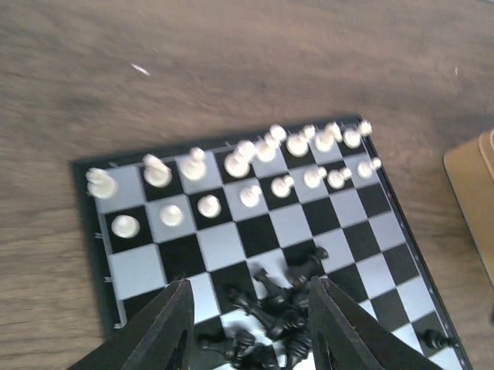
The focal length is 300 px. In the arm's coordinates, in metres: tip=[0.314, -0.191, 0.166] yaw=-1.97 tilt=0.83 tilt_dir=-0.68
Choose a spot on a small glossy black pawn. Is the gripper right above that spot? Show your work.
Small glossy black pawn: at (434, 339)
Spot straight below the gripper: (197, 299)
Gap right in the picture ≈ 0.204 m
Gap up in the picture ≈ -0.034 m
Picture right, in the arm's axes = (cos(yaw), sin(yaw)) = (cos(-1.97), sin(-1.97)) = (-0.389, -0.921)
Picture up, in the arm's axes = (-sin(yaw), cos(yaw)) = (0.921, -0.389)
Move = gap right × picture right + gap up × picture up = 0.204 × (-0.389, -0.921) + (-0.034) × (0.921, -0.389) = (-0.111, -0.175) m
New position = tip + move = (0.314, -0.191) + (-0.111, -0.175) = (0.203, -0.366) m
Length of the move = √((-0.111)² + (-0.175)²) = 0.207 m
Lined up (within 0.02 m)? 0.207 ≥ 0.02, so no
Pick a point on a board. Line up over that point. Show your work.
Board: at (357, 221)
Spot straight below the gripper: (197, 299)
Gap right in the picture ≈ 0.145 m
Gap up in the picture ≈ 0.067 m
Picture right, in the arm's axes = (cos(yaw), sin(yaw)) = (cos(-1.97), sin(-1.97)) = (-0.389, -0.921)
Picture up, in the arm's axes = (-sin(yaw), cos(yaw)) = (0.921, -0.389)
Move = gap right × picture right + gap up × picture up = 0.145 × (-0.389, -0.921) + 0.067 × (0.921, -0.389) = (0.005, -0.160) m
New position = tip + move = (0.314, -0.191) + (0.005, -0.160) = (0.319, -0.351) m
Length of the move = √(0.005² + (-0.160)²) = 0.160 m
Lined up before the move (within 0.02 m)? 0.160 ≥ 0.02, so no
